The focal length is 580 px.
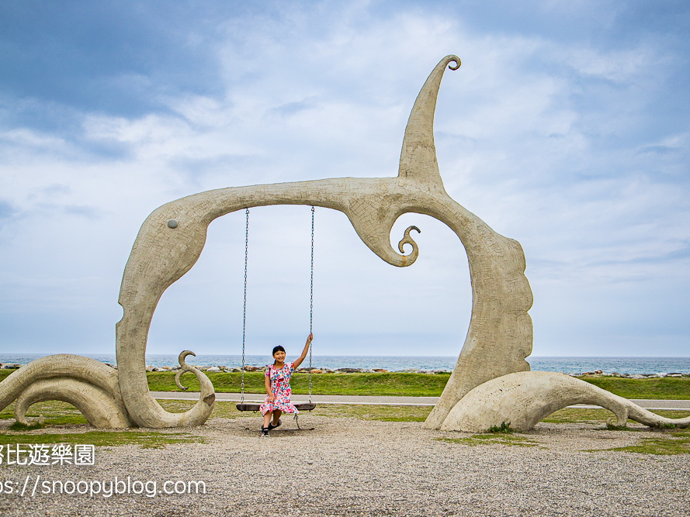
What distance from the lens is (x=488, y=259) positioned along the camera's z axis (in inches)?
315

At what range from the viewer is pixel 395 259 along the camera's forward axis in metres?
8.06

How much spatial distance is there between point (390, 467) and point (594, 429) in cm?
426

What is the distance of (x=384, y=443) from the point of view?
22.2 feet

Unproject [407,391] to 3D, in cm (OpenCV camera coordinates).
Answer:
(174, 367, 1602)

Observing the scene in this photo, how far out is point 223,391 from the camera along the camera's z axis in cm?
1620

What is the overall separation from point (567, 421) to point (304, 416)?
4418 millimetres

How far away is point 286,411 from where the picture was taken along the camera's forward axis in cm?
769

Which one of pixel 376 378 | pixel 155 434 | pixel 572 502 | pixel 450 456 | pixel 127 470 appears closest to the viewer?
pixel 572 502

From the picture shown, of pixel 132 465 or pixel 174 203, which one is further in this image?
pixel 174 203

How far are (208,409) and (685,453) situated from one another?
5.87 meters

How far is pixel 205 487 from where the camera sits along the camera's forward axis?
4541 mm

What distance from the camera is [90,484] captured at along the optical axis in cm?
451

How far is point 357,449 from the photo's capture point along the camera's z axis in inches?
252

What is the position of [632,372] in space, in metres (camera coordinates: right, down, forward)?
(27.87, 11.06, 56.15)

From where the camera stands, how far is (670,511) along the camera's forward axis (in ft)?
13.3

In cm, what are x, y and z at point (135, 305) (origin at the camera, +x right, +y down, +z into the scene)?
(-277, 63, 769)

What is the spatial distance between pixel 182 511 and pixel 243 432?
162 inches

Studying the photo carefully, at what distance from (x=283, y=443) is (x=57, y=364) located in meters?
3.28

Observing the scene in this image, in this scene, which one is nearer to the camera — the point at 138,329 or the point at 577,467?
the point at 577,467

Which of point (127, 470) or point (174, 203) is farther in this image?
point (174, 203)

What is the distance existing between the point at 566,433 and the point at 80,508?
610 centimetres

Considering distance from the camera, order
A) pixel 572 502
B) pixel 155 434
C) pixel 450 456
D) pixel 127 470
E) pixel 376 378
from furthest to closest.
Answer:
pixel 376 378
pixel 155 434
pixel 450 456
pixel 127 470
pixel 572 502
